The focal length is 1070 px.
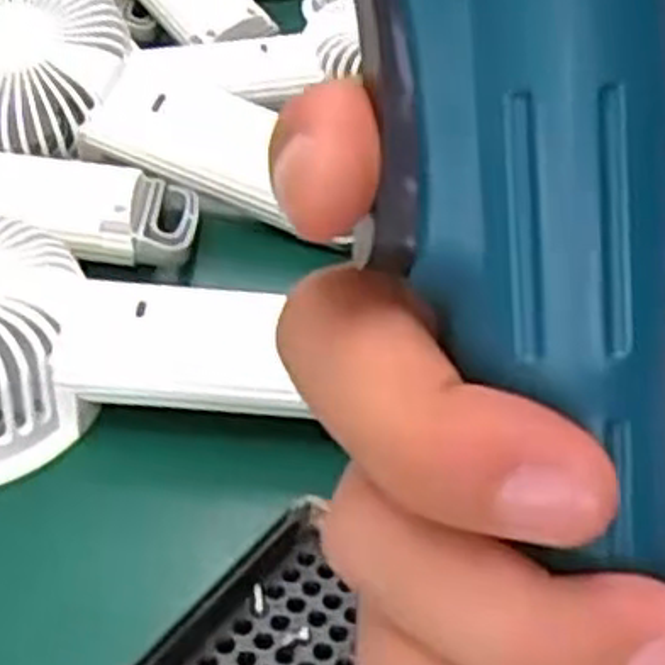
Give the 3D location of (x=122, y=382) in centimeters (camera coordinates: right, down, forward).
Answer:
(-5.7, 1.4, 29.2)

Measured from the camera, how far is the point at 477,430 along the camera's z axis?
0.132 metres

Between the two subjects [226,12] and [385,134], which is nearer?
[385,134]

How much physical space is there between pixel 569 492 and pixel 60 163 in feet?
0.906

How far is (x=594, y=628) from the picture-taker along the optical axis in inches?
5.41

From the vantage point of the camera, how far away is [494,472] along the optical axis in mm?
132

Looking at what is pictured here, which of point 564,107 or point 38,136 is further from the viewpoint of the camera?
point 38,136

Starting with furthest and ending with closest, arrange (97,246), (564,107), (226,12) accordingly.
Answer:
(226,12), (97,246), (564,107)

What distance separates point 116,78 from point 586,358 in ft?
0.915

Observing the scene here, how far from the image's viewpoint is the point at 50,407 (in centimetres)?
29.6

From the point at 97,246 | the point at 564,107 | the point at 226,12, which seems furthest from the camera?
the point at 226,12

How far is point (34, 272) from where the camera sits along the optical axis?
0.300m

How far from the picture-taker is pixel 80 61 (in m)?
0.372

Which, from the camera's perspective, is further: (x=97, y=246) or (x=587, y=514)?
(x=97, y=246)

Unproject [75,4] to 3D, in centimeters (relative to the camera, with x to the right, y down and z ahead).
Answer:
(-9.5, -12.1, 38.4)

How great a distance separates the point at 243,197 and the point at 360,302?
23.5cm

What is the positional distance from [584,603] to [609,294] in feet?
0.128

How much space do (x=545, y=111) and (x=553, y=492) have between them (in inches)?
1.82

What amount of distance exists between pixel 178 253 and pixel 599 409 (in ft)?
0.773

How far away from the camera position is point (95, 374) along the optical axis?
29.1 centimetres

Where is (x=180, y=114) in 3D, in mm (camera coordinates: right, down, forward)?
(-54, -78, 376)

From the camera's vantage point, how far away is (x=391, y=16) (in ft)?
0.420

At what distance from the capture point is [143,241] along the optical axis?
1.152 ft
